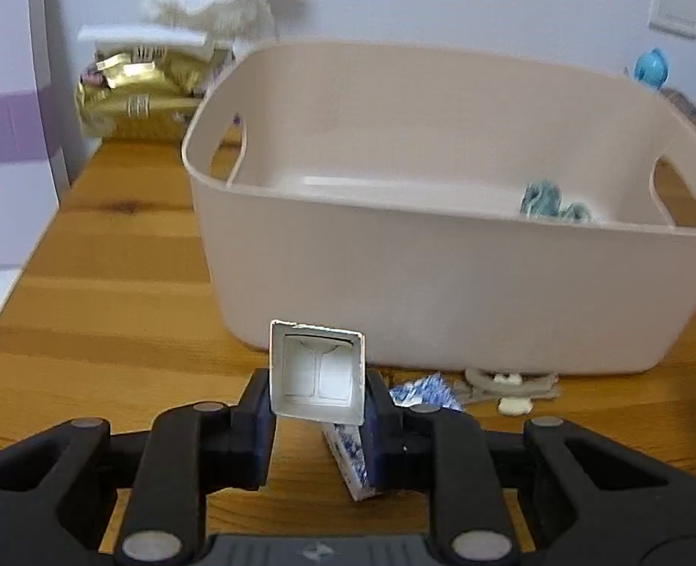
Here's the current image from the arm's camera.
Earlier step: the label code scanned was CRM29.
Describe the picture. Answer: A black gripper holds a small open white box in front of a large pale plastic bin on a wooden table, with a gold package behind.
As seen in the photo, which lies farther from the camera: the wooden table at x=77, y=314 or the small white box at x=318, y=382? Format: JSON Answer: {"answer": "wooden table"}
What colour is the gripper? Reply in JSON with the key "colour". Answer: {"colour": "black"}
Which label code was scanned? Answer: CRM29
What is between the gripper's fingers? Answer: A small open white box
